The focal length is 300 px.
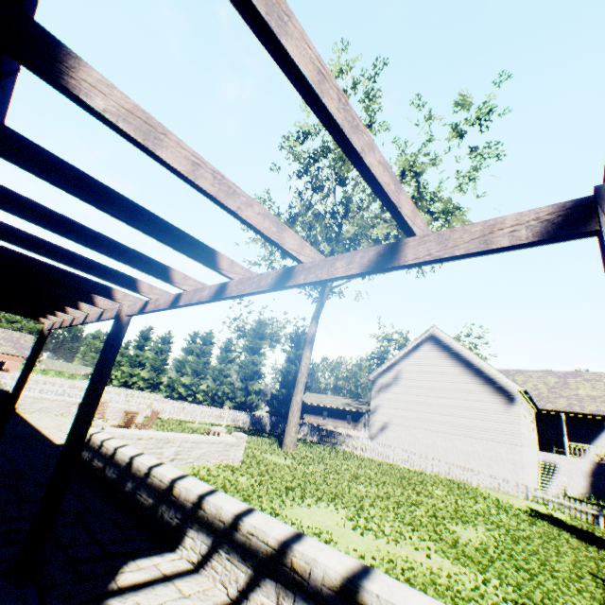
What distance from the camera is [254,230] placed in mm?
1857

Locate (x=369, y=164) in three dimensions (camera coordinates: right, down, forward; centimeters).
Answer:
(28, -58, 126)

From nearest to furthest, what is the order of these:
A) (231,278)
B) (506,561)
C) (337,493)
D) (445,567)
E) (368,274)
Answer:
(368,274) → (231,278) → (445,567) → (506,561) → (337,493)

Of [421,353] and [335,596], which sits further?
[421,353]

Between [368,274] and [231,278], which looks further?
[231,278]

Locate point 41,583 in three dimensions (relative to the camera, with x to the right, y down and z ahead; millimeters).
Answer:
(-2661, 2864, 3080)

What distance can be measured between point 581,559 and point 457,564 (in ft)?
19.6

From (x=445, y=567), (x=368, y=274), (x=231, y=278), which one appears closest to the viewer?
(x=368, y=274)

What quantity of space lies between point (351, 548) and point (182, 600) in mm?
4098

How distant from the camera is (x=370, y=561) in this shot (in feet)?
19.1

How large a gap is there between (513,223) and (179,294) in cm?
298

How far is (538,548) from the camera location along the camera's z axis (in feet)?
28.8

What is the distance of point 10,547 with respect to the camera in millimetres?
3586

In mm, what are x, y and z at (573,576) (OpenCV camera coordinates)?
(6767, 6838, 7559)

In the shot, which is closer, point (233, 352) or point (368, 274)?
point (368, 274)

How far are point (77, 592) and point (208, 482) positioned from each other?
5.23 m

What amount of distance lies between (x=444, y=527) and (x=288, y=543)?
313 inches

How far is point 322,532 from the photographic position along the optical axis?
651cm

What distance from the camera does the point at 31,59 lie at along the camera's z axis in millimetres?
1077

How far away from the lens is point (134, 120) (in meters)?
1.33

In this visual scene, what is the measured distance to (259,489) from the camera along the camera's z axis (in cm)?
830

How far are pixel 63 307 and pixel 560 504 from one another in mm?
21801

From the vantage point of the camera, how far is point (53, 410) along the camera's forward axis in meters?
14.9
